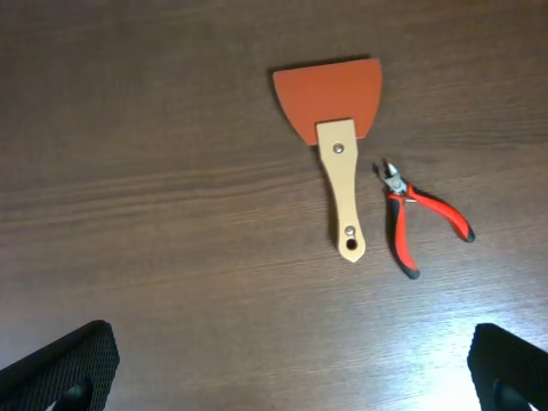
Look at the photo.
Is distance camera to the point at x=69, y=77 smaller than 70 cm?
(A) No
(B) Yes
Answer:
(B)
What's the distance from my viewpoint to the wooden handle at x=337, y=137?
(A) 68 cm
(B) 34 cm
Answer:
(B)
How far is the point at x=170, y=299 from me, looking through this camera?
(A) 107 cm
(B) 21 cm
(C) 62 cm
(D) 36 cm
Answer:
(D)
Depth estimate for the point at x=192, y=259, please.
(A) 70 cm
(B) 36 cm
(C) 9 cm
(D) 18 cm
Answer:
(B)
